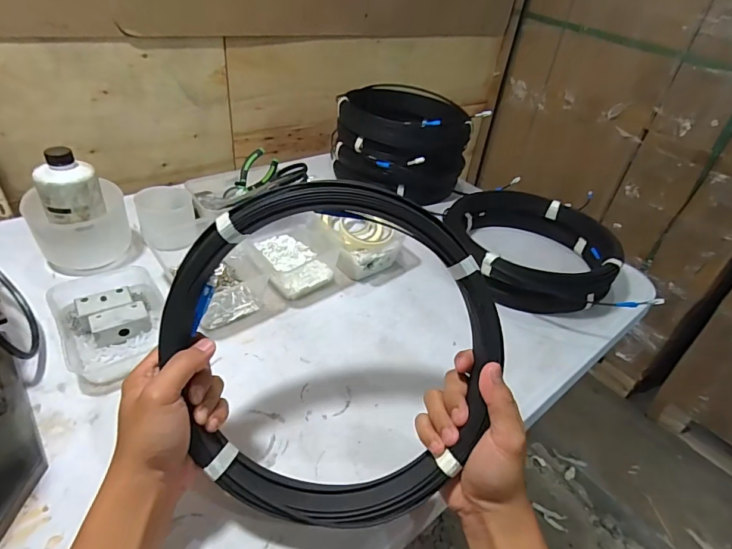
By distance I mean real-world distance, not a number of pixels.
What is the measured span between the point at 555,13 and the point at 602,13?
0.460 feet

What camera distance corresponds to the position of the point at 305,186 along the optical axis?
0.342m

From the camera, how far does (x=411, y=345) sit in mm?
569

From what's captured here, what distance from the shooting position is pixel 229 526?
373mm

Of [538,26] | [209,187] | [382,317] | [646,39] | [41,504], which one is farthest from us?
[538,26]

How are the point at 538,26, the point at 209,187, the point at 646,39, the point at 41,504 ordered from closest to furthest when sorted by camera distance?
the point at 41,504 → the point at 209,187 → the point at 646,39 → the point at 538,26

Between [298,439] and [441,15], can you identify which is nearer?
[298,439]

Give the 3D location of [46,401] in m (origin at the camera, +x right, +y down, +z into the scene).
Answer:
(-0.343, 0.137, 0.453)

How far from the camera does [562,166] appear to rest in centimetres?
136.8

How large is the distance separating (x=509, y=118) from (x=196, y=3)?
1057mm

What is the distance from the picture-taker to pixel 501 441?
0.315m

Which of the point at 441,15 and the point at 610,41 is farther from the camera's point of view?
the point at 441,15

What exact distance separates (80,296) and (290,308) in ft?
0.889

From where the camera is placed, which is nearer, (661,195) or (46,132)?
(46,132)

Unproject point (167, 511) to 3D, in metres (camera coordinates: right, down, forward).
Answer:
(-0.147, 0.176, 0.312)

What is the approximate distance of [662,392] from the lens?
1357mm

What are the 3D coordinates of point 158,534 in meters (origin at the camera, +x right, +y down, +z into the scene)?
(-0.150, 0.188, 0.304)

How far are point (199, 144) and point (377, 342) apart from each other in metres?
0.675

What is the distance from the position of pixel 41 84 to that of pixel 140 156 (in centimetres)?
20.8

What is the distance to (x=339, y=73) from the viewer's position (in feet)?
3.588

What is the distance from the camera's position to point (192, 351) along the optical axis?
33.9 cm

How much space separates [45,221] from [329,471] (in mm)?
507

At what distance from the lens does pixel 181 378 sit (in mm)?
324
